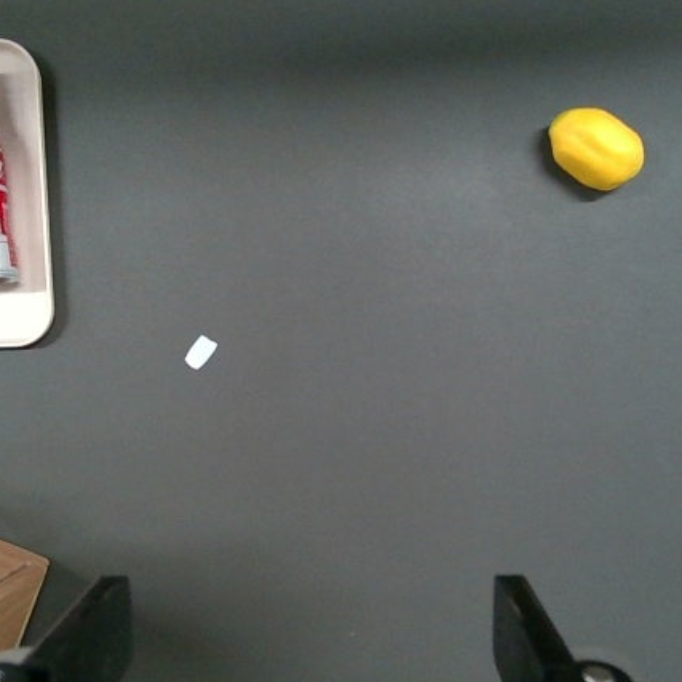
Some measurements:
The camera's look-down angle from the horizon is 89°.
